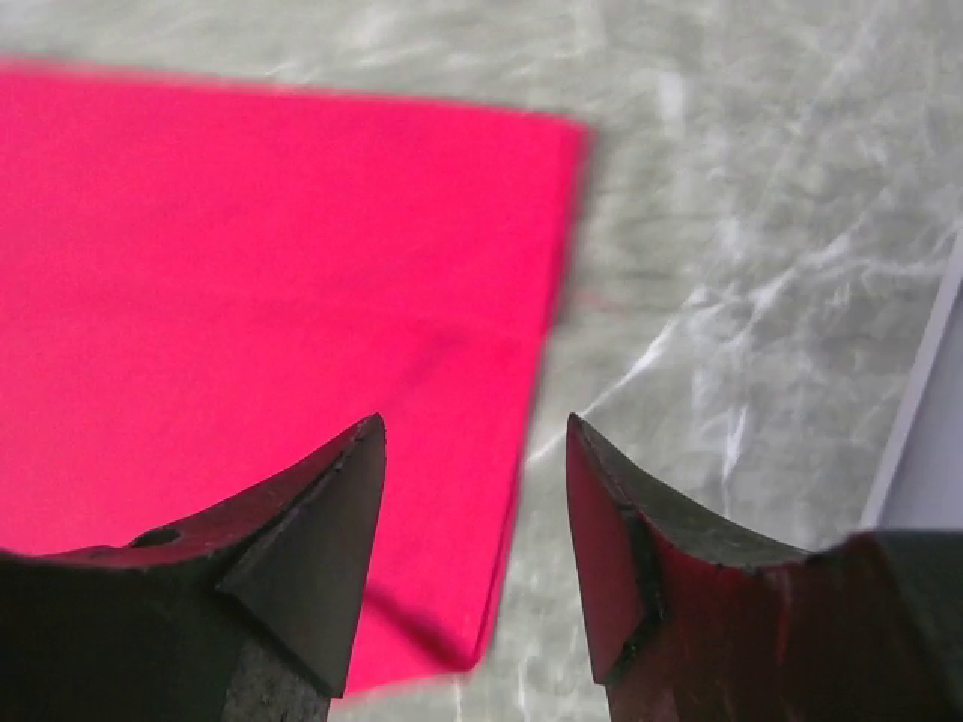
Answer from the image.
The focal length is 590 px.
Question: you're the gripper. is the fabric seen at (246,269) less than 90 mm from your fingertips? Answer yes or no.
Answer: No

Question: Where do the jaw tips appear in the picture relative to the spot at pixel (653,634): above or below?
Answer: Above

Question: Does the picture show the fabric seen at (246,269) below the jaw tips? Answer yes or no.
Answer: No

